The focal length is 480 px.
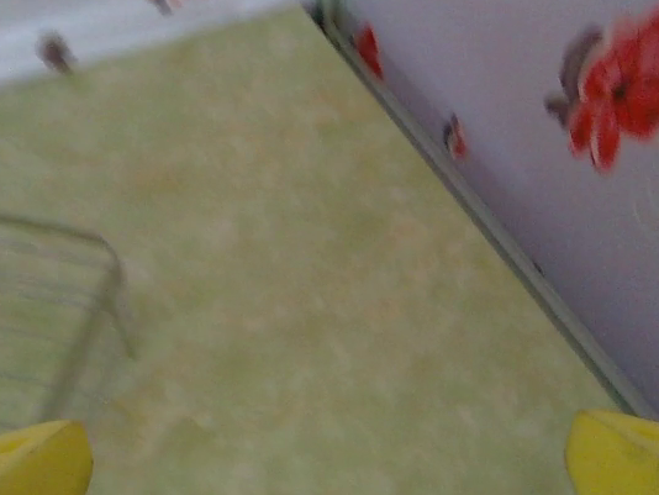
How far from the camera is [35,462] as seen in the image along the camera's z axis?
7.7 centimetres

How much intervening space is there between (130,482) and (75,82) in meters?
0.41

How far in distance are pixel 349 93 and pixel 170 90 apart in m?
0.19

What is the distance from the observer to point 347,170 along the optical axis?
1.467ft

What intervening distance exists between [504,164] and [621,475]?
1.309 feet

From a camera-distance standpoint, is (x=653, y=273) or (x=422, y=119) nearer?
(x=653, y=273)

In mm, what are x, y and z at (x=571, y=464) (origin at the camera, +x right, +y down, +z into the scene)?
(47, 42, 93)

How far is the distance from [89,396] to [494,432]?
0.28 m

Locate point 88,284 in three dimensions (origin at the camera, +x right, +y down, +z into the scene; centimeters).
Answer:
(-19.4, 3.0, 37.9)

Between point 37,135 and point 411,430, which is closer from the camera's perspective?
point 411,430

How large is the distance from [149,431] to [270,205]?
0.670 ft

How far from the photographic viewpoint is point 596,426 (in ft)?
0.28

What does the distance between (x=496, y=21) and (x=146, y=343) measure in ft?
1.22

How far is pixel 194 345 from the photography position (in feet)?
1.17

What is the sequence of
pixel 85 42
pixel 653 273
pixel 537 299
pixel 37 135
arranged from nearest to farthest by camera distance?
1. pixel 653 273
2. pixel 537 299
3. pixel 37 135
4. pixel 85 42

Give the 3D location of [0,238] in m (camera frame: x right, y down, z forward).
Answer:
(-0.280, -0.007, 0.398)

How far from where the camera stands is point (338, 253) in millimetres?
401

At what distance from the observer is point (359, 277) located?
39.1cm

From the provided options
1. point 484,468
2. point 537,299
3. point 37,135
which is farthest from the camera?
point 37,135

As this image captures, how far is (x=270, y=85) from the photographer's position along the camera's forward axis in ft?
1.65

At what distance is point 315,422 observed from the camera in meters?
0.33

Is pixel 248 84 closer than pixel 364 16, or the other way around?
pixel 248 84

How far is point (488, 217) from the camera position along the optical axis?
44.7 centimetres
